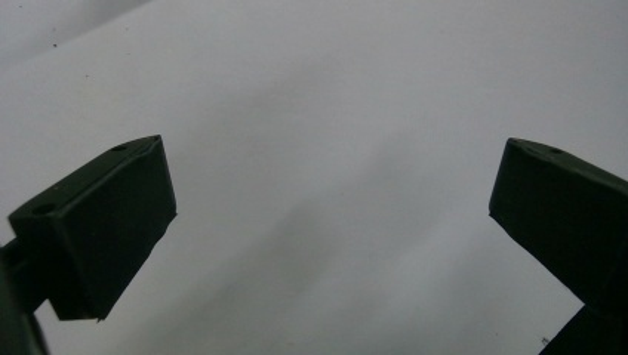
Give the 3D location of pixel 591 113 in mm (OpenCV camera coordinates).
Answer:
(150, -35, 173)

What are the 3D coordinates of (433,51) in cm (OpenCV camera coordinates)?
(7.0, -7.5, 18.8)

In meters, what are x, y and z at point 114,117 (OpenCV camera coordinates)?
(-0.105, -0.032, 0.168)

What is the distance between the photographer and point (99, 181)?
64mm

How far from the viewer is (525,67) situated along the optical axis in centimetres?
18.4

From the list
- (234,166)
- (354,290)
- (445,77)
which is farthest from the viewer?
(445,77)

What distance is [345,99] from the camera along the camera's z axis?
17.4cm

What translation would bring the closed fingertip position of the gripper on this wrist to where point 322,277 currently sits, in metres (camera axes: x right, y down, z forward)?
(-0.001, 0.048, 0.031)

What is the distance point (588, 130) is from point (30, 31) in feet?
1.050

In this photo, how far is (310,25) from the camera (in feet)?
0.638

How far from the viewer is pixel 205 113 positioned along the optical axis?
170mm

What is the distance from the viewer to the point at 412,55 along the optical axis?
187mm

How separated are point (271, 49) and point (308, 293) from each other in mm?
136

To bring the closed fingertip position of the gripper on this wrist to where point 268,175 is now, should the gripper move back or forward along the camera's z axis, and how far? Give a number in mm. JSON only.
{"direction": "forward", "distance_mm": 49}

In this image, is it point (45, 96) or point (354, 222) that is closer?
point (354, 222)

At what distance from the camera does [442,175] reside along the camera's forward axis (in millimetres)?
158

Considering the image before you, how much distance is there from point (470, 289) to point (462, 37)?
0.145m

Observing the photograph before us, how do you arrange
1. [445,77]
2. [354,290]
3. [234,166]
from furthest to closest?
[445,77] → [234,166] → [354,290]

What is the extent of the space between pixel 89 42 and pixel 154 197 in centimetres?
16.3

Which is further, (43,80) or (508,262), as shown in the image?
(43,80)

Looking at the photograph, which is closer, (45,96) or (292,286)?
(292,286)

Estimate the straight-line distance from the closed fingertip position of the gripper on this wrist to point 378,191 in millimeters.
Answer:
55

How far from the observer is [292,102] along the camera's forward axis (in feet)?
0.567

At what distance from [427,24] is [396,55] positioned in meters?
0.033

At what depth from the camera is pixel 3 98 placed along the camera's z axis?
171mm

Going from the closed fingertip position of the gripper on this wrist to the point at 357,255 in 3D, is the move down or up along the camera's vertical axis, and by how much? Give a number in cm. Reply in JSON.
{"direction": "down", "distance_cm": 3.9}

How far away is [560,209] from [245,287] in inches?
4.51
